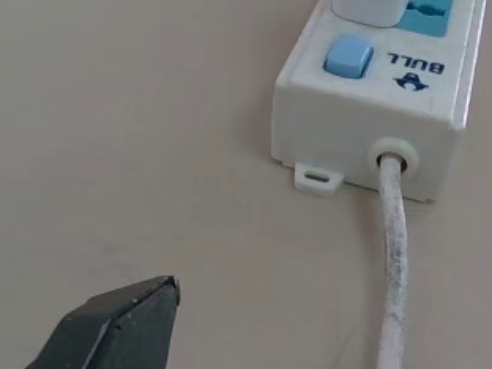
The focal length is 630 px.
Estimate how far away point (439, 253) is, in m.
0.188
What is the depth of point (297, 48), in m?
0.193
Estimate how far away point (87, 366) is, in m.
0.069
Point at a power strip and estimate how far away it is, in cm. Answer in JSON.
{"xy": [365, 92], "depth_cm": 18.0}
